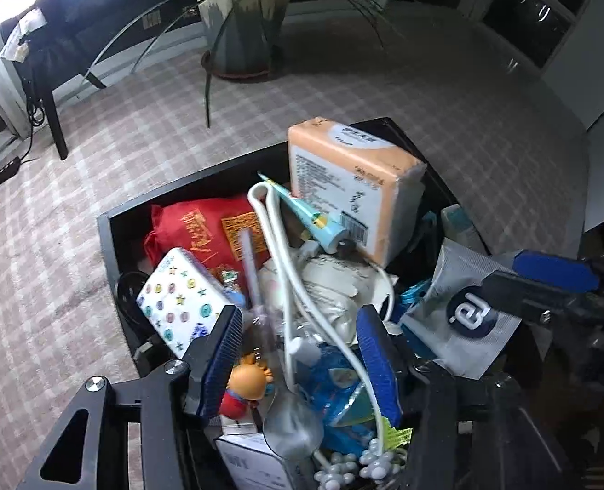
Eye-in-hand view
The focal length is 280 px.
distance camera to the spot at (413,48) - 46.1 cm.
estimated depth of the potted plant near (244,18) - 25.9 cm.
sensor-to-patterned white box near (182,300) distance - 16.8 cm.
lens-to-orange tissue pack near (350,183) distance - 19.0 cm.
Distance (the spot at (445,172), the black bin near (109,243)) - 37.1 cm.
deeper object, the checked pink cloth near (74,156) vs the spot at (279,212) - The checked pink cloth near (74,156).
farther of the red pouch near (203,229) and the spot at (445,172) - The spot at (445,172).
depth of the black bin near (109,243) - 19.3 cm.
